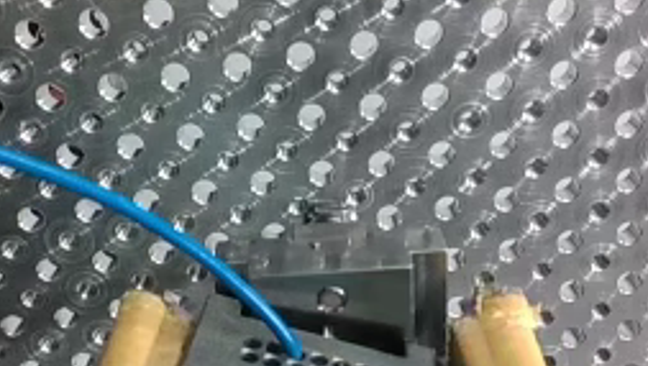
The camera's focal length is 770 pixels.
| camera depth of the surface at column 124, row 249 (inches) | 10.4 |
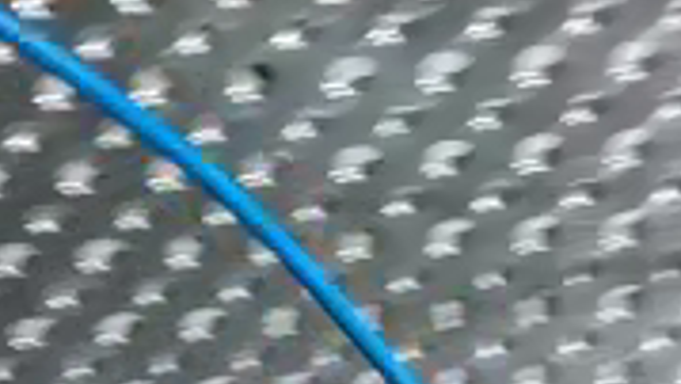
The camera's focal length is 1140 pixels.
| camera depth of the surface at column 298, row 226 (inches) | 10.1 |
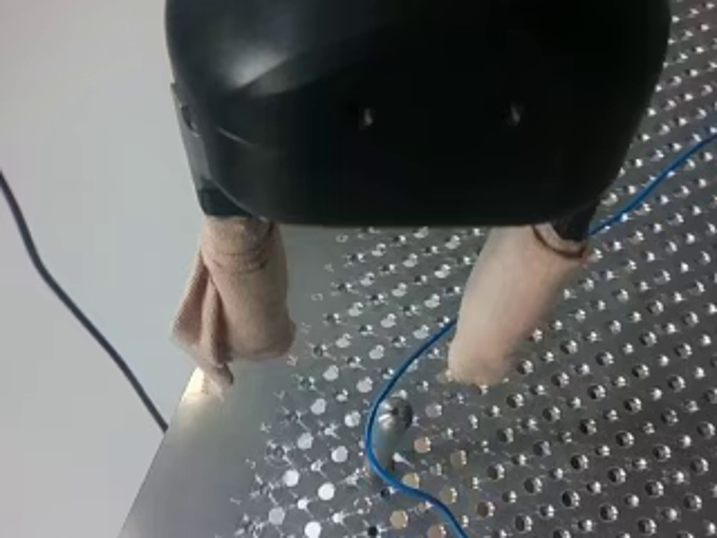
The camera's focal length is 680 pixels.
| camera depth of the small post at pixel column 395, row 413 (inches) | 14.4 |
